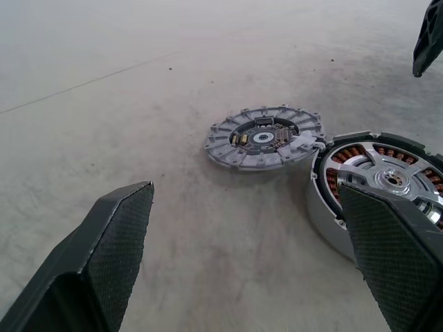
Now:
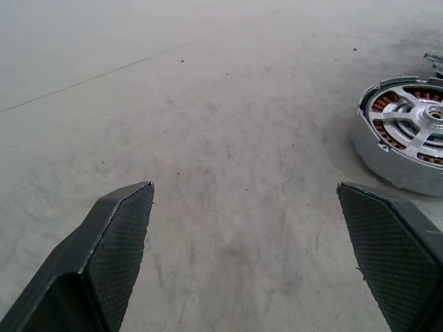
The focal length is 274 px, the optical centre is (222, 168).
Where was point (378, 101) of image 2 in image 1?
moved
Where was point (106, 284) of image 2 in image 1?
on the gripper
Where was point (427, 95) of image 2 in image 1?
moved
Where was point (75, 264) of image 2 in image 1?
on the gripper
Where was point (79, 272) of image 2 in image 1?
on the gripper
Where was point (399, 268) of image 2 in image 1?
on the gripper
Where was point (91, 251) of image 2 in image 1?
on the gripper
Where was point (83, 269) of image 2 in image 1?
on the gripper
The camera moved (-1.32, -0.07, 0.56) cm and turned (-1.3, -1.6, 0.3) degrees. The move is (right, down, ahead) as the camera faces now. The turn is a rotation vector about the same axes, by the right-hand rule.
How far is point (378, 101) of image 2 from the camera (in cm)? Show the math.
Same point in image 1: it moved, so can't triangulate
Depth by eye: about 19.6 cm
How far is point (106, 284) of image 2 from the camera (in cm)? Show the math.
Same point in image 1: it moves with the camera, so can't triangulate
Depth by eye: about 6.4 cm
